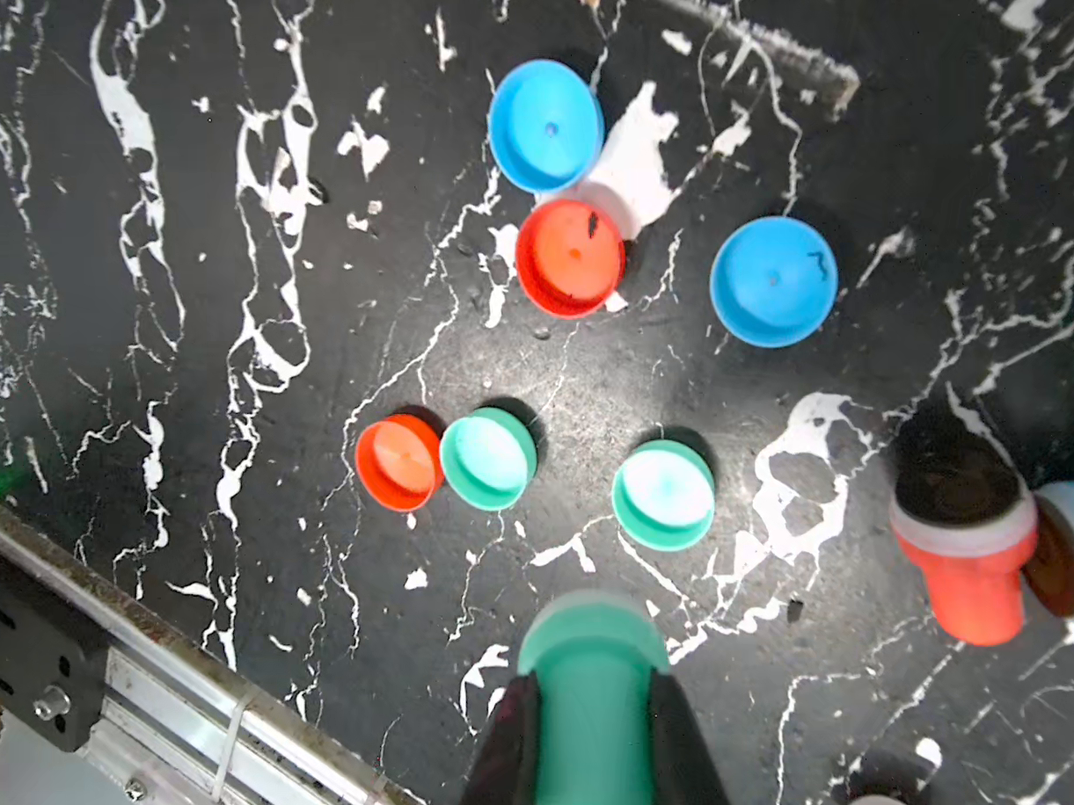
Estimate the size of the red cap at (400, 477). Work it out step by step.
Physical size ≈ 2.9 cm
Opposite edges: (393, 415), (404, 512)
Size in pixels = √((404 − 393)² + (512 − 415)²) = 98 px
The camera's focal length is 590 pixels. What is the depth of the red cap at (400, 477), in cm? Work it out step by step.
Depth = focal length × physical size / size in pixels = 590 × 2.9 / 98 = 17.5 cm
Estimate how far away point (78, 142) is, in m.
0.181
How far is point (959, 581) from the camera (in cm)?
12.0
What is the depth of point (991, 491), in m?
0.117
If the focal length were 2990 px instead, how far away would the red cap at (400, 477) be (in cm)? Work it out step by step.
Depth = focal length × physical size / size in pixels = 2990 × 2.9 / 98 = 88.5 cm
